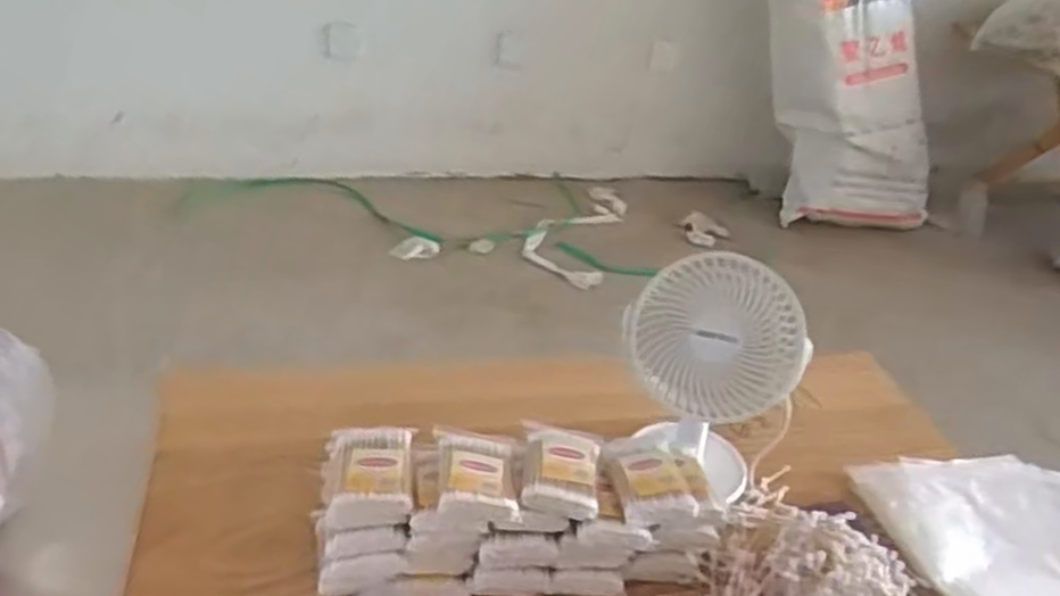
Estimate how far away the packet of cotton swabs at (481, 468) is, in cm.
68.5
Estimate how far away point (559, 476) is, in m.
0.690
